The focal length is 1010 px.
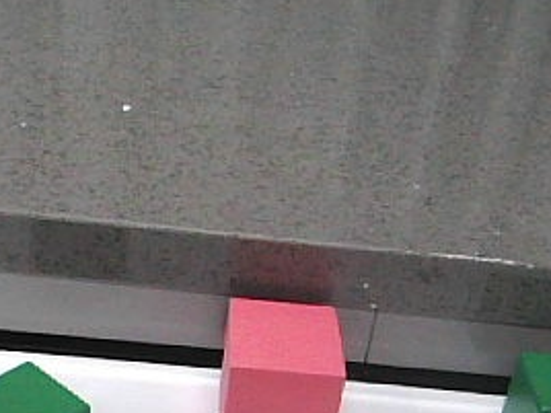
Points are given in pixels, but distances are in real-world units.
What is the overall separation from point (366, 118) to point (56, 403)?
1.059 feet

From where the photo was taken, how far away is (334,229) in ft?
1.864

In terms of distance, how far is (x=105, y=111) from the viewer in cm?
66.3

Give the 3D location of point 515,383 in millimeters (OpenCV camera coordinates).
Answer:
(132, 97, 572)

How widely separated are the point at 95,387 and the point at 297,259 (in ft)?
0.443

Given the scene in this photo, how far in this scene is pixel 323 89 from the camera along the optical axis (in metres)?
0.746

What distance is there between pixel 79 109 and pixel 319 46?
241 millimetres

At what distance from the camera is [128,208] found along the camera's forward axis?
0.557 metres

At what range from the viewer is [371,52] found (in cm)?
82.3

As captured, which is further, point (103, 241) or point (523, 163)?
point (523, 163)

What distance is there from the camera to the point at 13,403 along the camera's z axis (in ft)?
1.561

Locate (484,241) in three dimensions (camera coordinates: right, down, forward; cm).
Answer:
(11.7, 1.9, 57.6)

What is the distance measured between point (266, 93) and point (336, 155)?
0.331 feet

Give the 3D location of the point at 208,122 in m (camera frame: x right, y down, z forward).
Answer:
(-0.045, -0.056, 0.671)

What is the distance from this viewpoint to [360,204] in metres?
0.596

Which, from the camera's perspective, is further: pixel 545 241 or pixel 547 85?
pixel 547 85

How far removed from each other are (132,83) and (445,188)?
0.234 meters

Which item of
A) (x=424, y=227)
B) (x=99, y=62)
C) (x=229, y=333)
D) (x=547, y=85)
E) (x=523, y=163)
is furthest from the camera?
(x=547, y=85)

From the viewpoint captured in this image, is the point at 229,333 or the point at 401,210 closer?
the point at 229,333

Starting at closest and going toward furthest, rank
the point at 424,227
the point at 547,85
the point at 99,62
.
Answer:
the point at 424,227, the point at 99,62, the point at 547,85

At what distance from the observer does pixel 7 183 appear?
1.851ft

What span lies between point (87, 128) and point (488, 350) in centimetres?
28.0

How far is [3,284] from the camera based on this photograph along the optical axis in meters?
0.569
